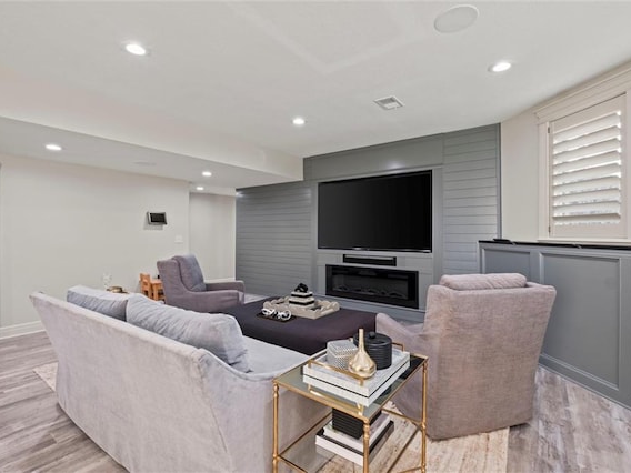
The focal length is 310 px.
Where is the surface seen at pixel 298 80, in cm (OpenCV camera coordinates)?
(-15, -135, 271)

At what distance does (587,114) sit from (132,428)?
4.06m

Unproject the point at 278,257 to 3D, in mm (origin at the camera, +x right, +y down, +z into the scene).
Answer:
(-718, 395, 6038)

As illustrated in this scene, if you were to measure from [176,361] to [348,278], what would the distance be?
4.14 meters

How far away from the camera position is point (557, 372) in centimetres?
279

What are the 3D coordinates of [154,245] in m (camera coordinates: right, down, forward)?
(-2.70, 0.16, 5.27)

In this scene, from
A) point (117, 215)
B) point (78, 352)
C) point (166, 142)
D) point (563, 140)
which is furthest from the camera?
point (117, 215)

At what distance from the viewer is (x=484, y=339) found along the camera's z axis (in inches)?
69.6

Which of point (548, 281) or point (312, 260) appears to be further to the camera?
point (312, 260)

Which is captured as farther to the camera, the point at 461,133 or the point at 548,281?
the point at 461,133

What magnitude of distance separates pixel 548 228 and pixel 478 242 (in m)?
0.75

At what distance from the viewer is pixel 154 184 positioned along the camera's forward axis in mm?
5260

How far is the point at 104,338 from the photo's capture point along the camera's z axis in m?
1.46

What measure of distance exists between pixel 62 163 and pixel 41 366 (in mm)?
2717

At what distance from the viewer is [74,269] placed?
4360mm

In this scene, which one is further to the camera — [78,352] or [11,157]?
[11,157]

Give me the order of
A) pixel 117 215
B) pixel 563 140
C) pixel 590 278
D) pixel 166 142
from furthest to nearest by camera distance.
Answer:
pixel 117 215 → pixel 166 142 → pixel 563 140 → pixel 590 278

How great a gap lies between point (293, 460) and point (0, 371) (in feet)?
9.94

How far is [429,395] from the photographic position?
1.83 m

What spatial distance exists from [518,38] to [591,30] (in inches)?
17.5

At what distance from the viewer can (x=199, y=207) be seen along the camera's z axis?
785cm

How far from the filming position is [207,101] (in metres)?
3.15

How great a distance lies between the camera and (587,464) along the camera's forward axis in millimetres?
1691
